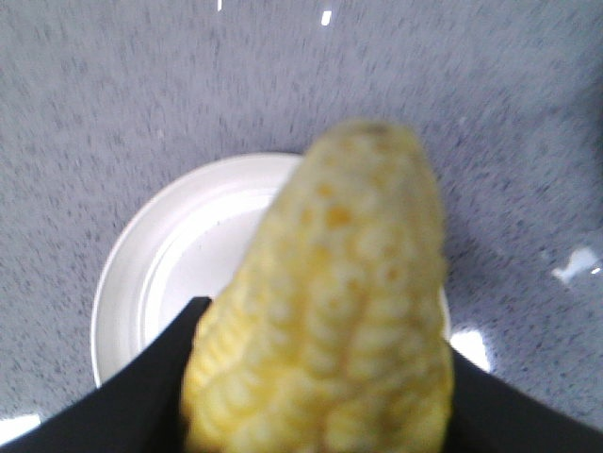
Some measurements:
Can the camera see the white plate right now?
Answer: yes
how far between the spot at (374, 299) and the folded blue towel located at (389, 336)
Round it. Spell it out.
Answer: not in this picture
